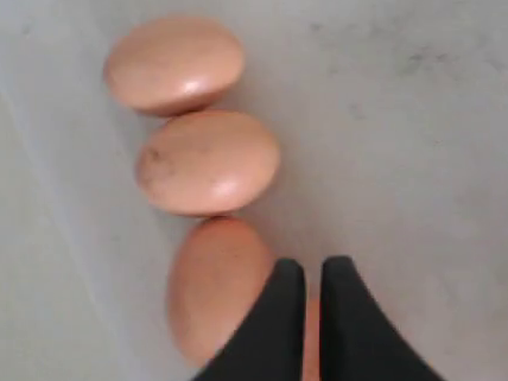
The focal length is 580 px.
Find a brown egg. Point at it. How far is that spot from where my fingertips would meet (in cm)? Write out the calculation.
Where the fingertips would meet: at (314, 298), depth ≈ 12.0 cm
Brown egg: at (175, 64), depth ≈ 23.1 cm
Forward = object depth - fingertip depth = 23.1 - 12.0 = 11.1 cm
Right of the fingertips ≈ -5.5 cm
Down from the fingertips ≈ -6.3 cm
Distance = √(forward² + right² + down²) = √(11.1² + (-5.5)² + (-6.3)²) = 13.9 cm
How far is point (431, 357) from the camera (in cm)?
24.4
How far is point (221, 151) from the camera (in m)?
0.223
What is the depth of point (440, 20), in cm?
26.5
